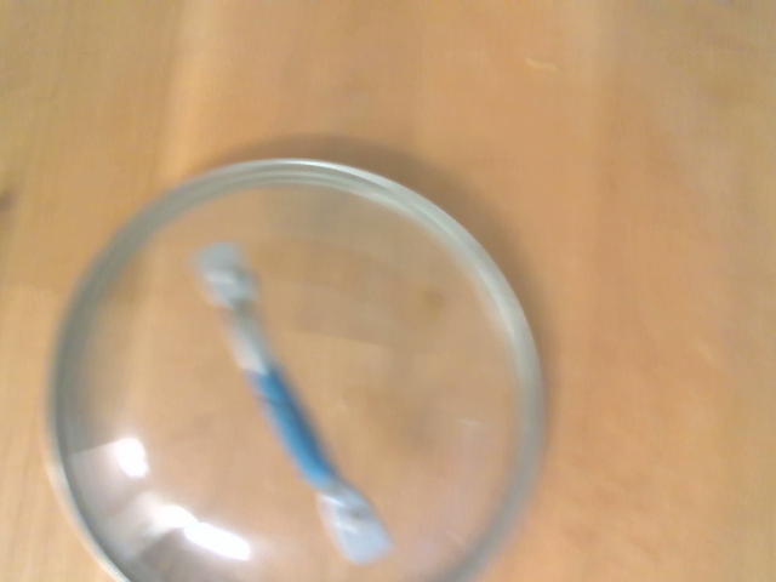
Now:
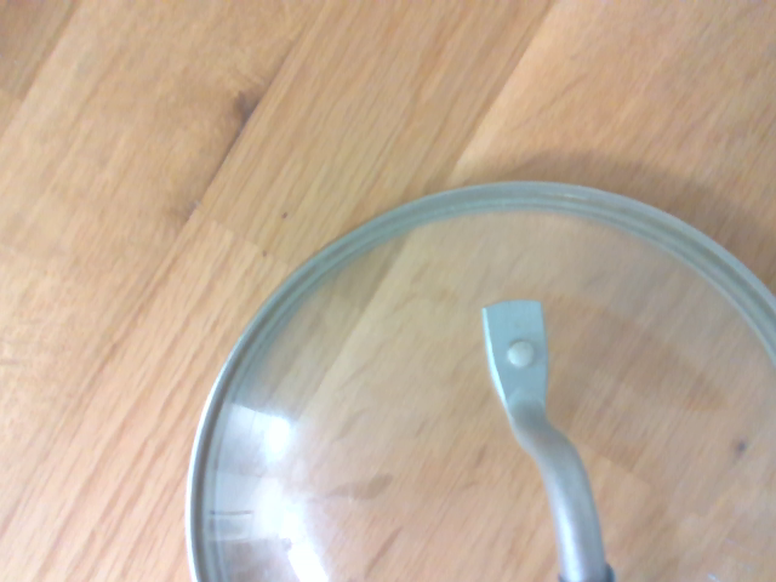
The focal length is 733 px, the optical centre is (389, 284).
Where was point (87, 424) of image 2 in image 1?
out of view
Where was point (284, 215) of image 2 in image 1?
[61, 260]
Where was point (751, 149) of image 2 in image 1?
[361, 100]
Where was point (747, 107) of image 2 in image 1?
[348, 75]
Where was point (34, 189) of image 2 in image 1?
out of view
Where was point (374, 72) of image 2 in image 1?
[91, 144]
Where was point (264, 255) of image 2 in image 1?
[58, 294]
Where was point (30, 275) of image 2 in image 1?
out of view
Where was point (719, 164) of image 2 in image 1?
[344, 117]
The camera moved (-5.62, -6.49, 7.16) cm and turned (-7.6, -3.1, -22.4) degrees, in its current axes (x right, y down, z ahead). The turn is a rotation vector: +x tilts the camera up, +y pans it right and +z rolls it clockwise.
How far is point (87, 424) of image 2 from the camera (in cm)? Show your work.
Match in image 1: out of view, so can't triangulate
Estimated depth ≈ 18.7 cm
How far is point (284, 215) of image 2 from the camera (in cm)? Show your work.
Match in image 1: (61, 260)
Lens distortion: small
Corrected for the turn = (61, 260) rotated by (7.6, 3.1, 22.4) degrees = (152, 49)
Disparity in y = 49 − 215 = -166 px
Pixels from centre = 49 − 284 = -235 px
Depth = (focal length × move down − pixels from centre × move ahead) ÷ disparity = (733 × (-6.49) − (-235) × 7.16) ÷ (-166) = (-4757.17 − (-1682.6)) ÷ (-166) = -3074.57 ÷ (-166) = 18.5 cm
